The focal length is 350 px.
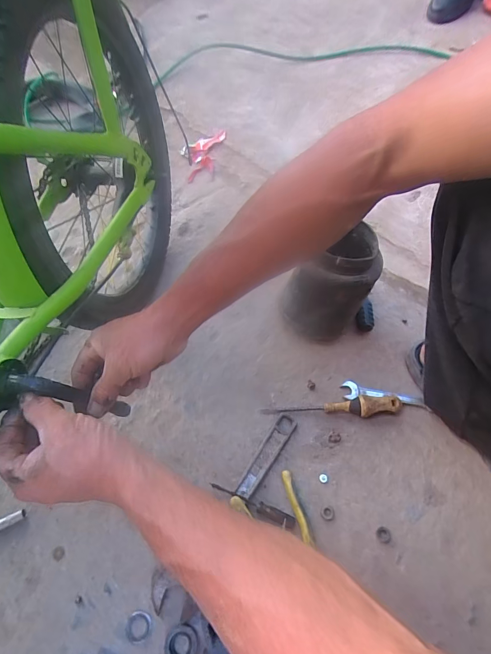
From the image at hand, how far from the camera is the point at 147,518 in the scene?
0.859ft

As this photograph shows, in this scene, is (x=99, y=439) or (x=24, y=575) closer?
(x=99, y=439)

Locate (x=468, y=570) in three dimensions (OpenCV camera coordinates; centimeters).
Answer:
(28.9, 31.7, 45.3)

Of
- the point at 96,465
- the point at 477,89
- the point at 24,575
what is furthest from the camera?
the point at 24,575

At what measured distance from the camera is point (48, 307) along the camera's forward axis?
356 mm

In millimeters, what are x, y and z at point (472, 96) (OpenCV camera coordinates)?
(142, -144, 217)

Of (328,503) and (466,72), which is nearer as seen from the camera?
(466,72)

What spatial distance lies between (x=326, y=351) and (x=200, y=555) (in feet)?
1.415

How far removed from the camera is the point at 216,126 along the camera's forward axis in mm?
952

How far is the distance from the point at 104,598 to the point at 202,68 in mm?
1234

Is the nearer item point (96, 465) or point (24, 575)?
point (96, 465)

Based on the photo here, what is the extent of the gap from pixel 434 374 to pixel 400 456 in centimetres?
14.6

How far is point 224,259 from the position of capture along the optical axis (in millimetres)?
333

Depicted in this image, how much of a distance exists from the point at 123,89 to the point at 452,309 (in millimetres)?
573

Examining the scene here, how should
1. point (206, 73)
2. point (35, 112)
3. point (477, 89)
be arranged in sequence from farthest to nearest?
point (206, 73) → point (35, 112) → point (477, 89)

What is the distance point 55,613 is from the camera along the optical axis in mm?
419

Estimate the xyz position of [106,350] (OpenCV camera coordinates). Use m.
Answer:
(-0.141, 0.024, 0.353)

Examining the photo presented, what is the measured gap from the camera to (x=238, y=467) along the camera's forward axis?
1.675 feet

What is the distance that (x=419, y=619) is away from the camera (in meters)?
0.427

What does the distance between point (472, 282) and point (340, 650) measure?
289 millimetres

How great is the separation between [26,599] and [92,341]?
340mm

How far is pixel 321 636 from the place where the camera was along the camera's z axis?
208 mm

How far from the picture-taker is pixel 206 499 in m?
0.282
